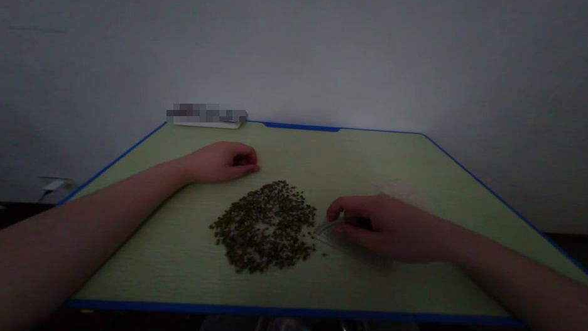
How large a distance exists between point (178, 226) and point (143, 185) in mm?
76

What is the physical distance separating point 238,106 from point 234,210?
35.5cm

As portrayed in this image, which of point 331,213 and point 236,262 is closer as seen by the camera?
point 236,262

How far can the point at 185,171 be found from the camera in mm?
256

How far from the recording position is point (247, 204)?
0.273 metres

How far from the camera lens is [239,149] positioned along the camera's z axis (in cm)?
30.6

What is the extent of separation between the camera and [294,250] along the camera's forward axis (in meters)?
0.235

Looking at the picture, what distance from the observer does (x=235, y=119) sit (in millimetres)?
465

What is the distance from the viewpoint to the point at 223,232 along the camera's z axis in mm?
242

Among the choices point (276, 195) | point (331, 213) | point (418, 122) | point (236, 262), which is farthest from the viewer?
point (418, 122)

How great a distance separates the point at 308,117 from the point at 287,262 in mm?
410

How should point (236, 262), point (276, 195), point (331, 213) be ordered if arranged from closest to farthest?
point (236, 262) → point (331, 213) → point (276, 195)

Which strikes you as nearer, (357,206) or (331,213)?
(357,206)

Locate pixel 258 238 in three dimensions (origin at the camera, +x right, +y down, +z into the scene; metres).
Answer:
(-0.042, 0.112, 0.238)

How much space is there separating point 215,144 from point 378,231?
0.856 ft

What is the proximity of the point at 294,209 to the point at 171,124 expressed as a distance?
36.8cm

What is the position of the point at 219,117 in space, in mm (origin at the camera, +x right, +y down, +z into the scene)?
(-173, -147, 446)

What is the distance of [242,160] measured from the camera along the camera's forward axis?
339 millimetres

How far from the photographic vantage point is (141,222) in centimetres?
22.8

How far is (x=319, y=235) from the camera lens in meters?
0.256

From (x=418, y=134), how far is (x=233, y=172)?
1.572 feet

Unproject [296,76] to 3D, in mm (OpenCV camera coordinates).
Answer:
(5, -291, 473)
